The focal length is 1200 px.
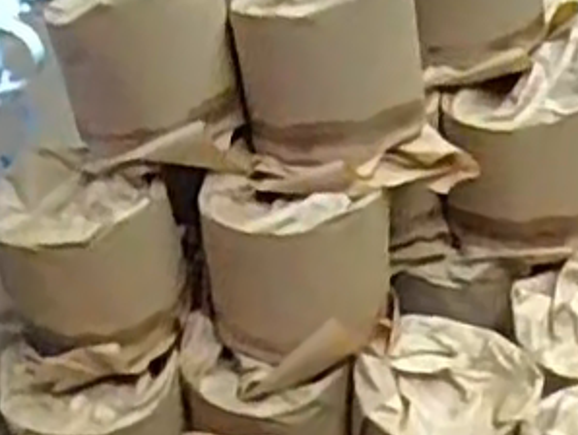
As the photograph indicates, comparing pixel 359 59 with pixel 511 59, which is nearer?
pixel 359 59

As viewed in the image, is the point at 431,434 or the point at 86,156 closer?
the point at 431,434

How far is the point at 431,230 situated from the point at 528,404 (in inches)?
5.95

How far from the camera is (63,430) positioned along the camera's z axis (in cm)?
61.7

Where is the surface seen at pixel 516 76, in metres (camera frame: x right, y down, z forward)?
(0.131, -0.081, 0.693)

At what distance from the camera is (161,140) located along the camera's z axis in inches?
24.01

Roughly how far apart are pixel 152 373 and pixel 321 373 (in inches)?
3.65

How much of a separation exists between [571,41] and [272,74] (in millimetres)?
175

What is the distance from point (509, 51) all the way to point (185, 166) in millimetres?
203

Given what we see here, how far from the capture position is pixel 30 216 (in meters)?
0.635

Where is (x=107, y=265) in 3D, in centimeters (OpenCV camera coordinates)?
(-9.1, 2.4, 60.0)

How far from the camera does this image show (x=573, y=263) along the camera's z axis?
67.0 cm

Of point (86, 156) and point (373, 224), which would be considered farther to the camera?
point (86, 156)

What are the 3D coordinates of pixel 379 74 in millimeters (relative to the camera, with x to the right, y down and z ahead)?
(48, -75, 639)

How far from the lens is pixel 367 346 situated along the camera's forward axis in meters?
0.611

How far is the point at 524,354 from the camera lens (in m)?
0.622

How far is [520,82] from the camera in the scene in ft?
2.269

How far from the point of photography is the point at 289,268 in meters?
0.589

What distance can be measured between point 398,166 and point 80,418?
21.0 centimetres

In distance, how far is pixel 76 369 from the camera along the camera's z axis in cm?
63.1

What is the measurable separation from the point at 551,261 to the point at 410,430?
149 mm
